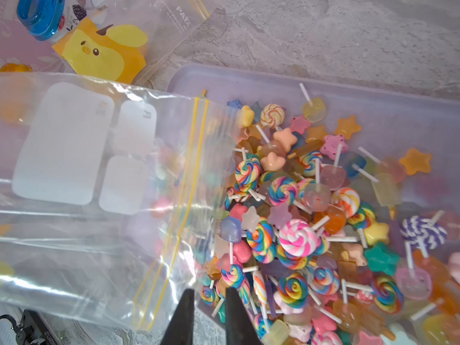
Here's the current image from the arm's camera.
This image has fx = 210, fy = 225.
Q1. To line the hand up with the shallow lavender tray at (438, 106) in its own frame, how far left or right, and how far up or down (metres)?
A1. right 0.193 and up 0.063

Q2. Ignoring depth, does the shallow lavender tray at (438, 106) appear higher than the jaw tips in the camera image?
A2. yes

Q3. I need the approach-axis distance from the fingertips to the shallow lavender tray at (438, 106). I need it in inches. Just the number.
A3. 4.7

